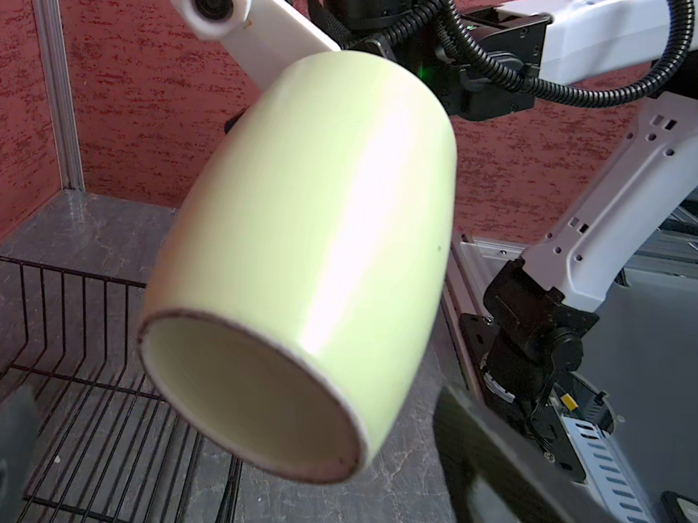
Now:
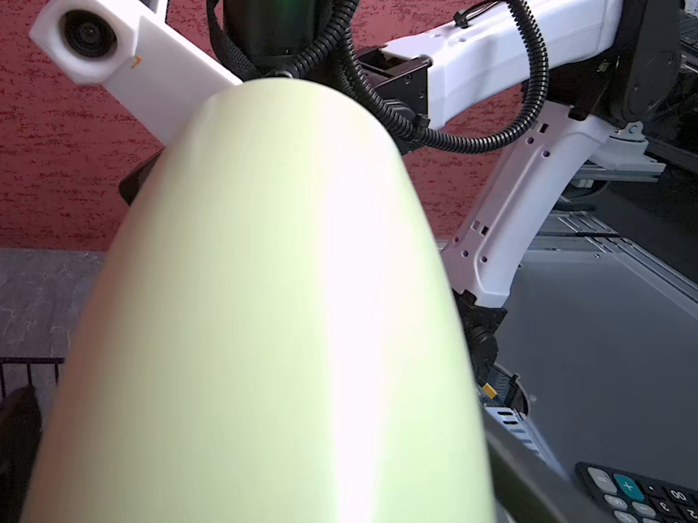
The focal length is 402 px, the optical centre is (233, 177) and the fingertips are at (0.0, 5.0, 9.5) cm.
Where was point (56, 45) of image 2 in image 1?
[188, 9]
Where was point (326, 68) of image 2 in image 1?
[425, 30]
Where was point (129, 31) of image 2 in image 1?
[243, 0]
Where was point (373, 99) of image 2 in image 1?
[475, 52]
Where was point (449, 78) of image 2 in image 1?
[569, 39]
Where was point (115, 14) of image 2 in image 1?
out of view
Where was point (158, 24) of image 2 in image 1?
out of view
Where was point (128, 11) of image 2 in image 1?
out of view
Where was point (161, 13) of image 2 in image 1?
out of view
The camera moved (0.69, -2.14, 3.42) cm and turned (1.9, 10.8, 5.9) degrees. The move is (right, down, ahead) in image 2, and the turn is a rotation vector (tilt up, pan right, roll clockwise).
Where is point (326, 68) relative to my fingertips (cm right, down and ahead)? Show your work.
Match in image 1: (425, 30)
Lens distortion: small, but non-square pixels can throw off triangulation
Depth by eye ≈ 24.2 cm
Right of the camera ≈ 5.6 cm
Down from the camera ≈ -6.2 cm
Offset = (right, down, depth) - fingertips = (5.6, -6.2, 24.2) - (0.0, 5.0, 9.5) = (5.6, -11.2, 14.7) cm
Between the fingers? no
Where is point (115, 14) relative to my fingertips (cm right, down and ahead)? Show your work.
Match in image 1: out of view, so can't triangulate
Depth by eye ≈ 14.6 cm
Right of the camera ≈ -4.3 cm
Down from the camera ≈ -5.5 cm
Offset = (right, down, depth) - fingertips = (-4.3, -5.5, 14.6) - (0.0, 5.0, 9.5) = (-4.3, -10.5, 5.1) cm
Between the fingers? no
